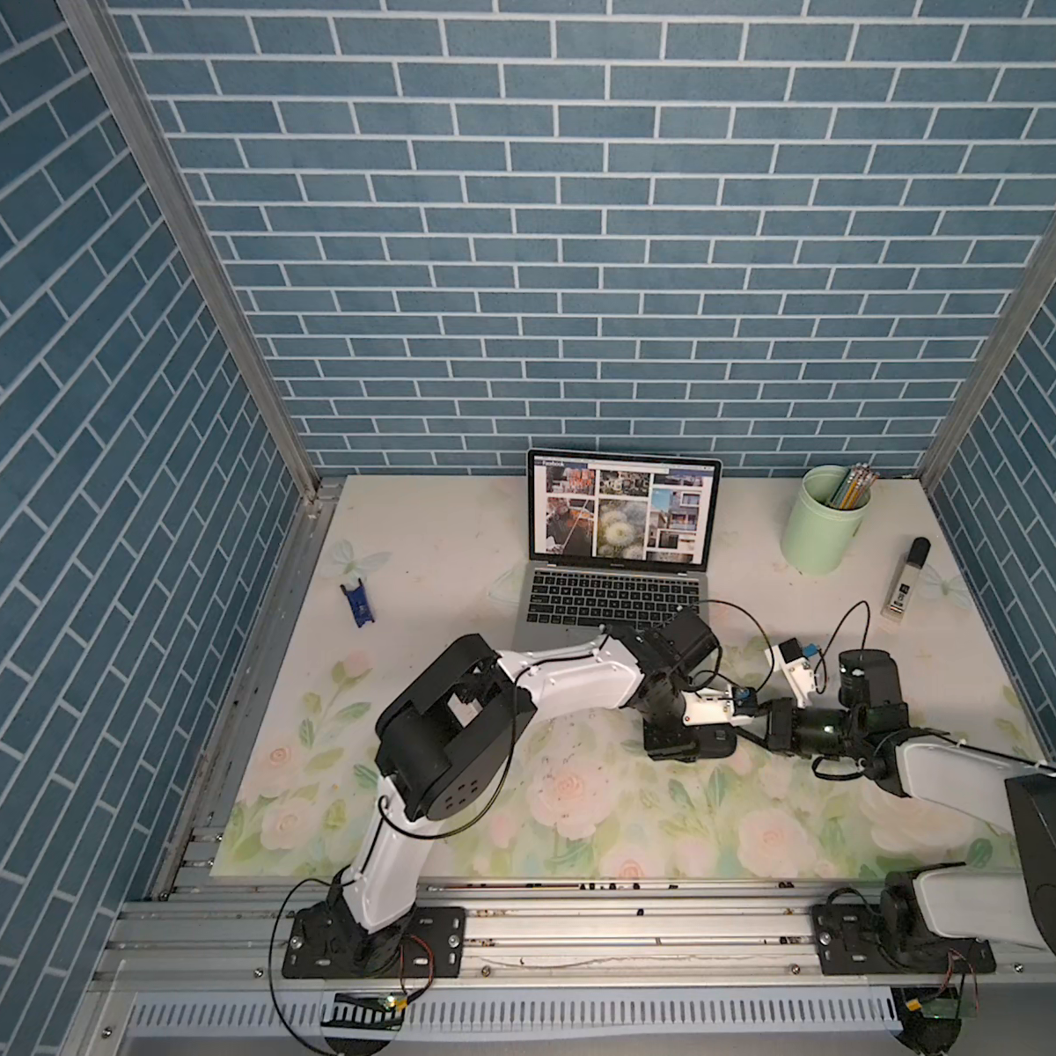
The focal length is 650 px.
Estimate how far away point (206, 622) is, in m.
0.941
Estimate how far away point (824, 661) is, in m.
0.830
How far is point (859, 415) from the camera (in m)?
1.161
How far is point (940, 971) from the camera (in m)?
0.729
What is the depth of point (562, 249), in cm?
92.1
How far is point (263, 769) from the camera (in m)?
0.889
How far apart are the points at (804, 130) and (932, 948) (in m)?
0.960
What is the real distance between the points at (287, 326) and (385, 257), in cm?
21.2
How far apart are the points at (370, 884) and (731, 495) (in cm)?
88.2
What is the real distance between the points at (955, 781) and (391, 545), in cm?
89.8
